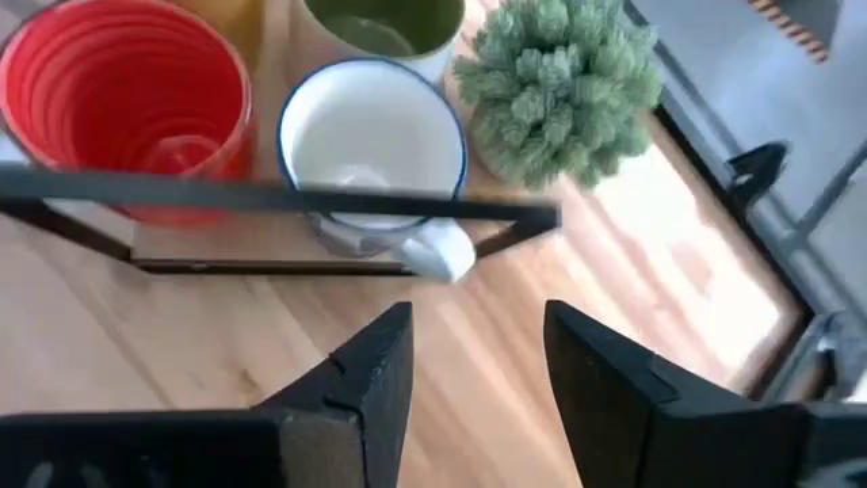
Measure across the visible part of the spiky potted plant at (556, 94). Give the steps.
Actual span ≈ 13.2 cm
Edges: (461, 94), (659, 94)
Apparent span = 659 - 461 = 198 px
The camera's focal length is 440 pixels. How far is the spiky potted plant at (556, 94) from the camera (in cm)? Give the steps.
Distance = focal length × actual span / apparent span = 440 × 13.2 / 198 = 29.3 cm
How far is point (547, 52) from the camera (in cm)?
28.8
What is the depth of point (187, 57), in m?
0.20
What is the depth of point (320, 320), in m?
0.32
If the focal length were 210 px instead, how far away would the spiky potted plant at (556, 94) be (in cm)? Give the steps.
Distance = focal length × actual span / apparent span = 210 × 13.2 / 198 = 14.0 cm
